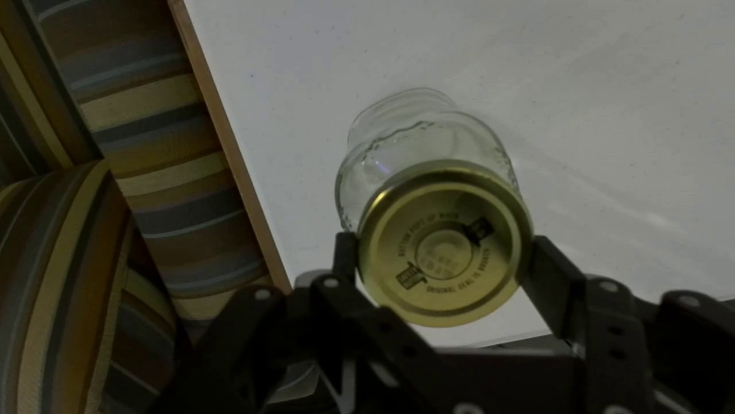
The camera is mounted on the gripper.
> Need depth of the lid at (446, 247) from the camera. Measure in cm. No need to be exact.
Approximately 16 centimetres
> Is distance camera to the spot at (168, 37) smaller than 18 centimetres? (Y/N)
N
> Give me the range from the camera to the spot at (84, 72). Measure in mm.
Approximately 350 millimetres
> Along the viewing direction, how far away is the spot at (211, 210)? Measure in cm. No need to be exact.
Approximately 39 centimetres
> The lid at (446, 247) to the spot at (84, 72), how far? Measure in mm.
Approximately 351 millimetres
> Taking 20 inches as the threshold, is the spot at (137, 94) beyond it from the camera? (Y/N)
N
